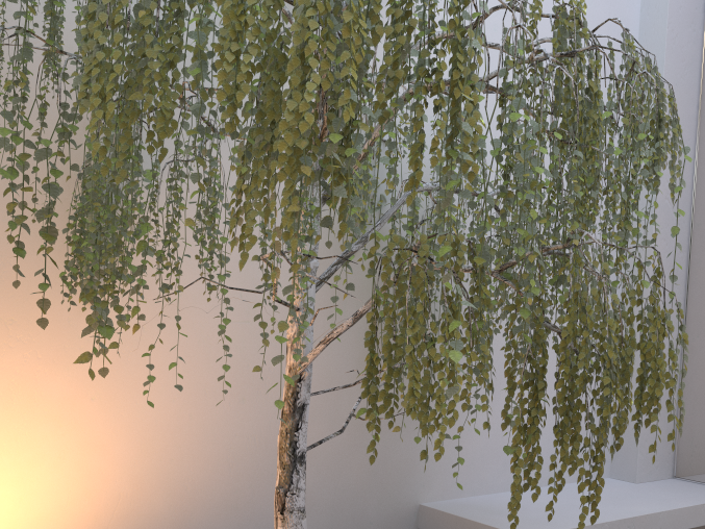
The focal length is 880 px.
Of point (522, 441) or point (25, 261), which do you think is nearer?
point (522, 441)

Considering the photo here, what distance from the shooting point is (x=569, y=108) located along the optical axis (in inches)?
99.4

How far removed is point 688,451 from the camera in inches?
164

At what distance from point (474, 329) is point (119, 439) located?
1.50m

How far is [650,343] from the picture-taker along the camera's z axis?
6.87 feet

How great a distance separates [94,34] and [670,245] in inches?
119

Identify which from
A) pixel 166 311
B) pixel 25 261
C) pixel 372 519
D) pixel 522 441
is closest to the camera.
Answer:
pixel 522 441

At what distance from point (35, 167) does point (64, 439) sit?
33.4 inches

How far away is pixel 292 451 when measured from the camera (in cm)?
280

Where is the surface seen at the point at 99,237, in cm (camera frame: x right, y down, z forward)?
(-64, -6, 261)

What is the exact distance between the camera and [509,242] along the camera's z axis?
2491 millimetres

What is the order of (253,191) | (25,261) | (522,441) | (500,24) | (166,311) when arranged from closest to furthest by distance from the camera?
(253,191) → (522,441) → (25,261) → (166,311) → (500,24)

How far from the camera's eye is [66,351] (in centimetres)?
305

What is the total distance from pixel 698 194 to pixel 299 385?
98.6 inches

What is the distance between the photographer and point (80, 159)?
3.09 meters

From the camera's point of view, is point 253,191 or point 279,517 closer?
point 253,191

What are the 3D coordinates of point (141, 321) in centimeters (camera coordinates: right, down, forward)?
(-66, 19, 316)

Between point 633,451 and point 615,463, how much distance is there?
139 millimetres

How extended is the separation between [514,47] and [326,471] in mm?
1920

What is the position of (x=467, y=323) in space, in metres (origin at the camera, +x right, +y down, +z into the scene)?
(0.26, 0.14, 2.07)

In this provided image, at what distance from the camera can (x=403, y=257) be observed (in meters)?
2.16

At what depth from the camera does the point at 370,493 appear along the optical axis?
141 inches

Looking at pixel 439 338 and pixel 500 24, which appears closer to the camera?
pixel 439 338
